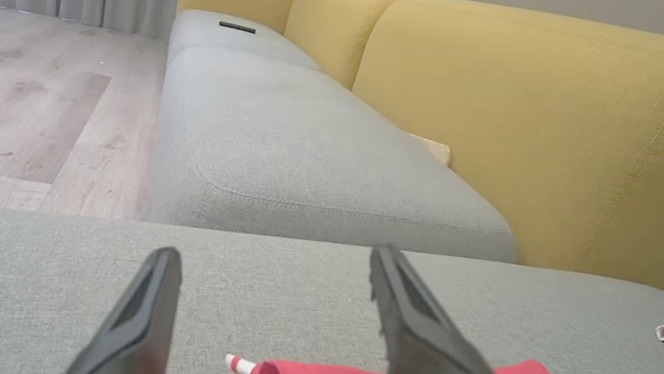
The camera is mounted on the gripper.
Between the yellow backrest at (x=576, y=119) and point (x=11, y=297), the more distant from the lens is the yellow backrest at (x=576, y=119).
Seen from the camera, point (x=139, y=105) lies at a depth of 1935 millimetres.
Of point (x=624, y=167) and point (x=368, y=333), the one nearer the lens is point (x=368, y=333).
